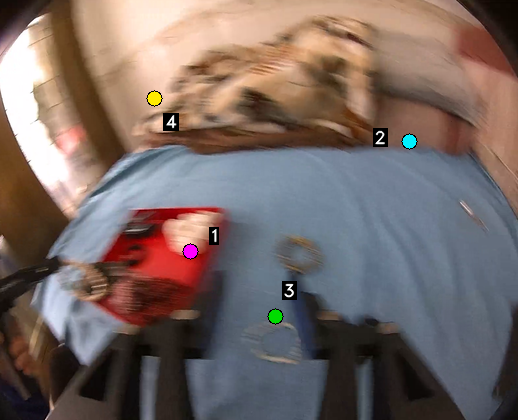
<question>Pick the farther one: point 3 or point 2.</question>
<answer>point 2</answer>
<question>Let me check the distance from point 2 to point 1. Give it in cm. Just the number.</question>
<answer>61.0</answer>
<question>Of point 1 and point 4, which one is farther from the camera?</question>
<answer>point 4</answer>
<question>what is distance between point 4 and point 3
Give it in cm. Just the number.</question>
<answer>120.3</answer>
